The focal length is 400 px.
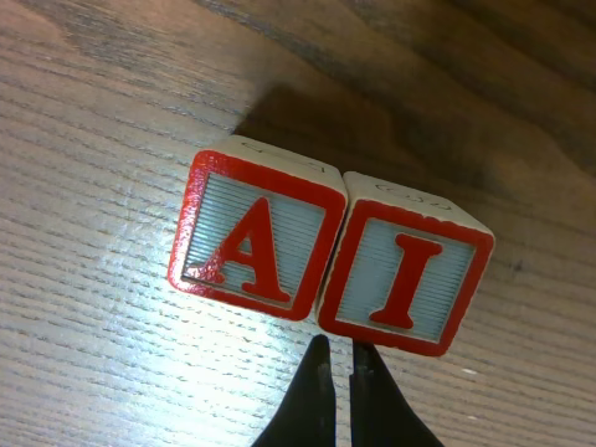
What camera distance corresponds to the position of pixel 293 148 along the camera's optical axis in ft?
0.34

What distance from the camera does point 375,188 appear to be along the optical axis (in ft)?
0.29

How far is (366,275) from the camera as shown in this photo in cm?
7.9

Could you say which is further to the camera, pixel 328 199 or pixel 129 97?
pixel 129 97

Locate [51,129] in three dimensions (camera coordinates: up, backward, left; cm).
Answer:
(2.3, -10.4, 6.1)

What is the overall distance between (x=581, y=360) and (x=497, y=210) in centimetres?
5.8

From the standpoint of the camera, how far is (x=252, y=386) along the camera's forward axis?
0.12m

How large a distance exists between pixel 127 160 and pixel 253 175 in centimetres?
4.7

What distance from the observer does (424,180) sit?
0.339 ft

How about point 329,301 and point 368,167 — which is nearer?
point 329,301

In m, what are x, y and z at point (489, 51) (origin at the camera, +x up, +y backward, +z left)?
(0.042, -0.094, -0.047)

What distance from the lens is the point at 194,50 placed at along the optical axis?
9.7 cm

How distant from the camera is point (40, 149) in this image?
105 millimetres

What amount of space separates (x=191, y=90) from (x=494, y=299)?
0.10 metres

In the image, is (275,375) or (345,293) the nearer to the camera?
(345,293)

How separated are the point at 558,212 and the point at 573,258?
0.049 feet

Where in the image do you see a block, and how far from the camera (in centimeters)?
(257, 236), 7.7 centimeters

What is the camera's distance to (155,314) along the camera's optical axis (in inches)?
4.61
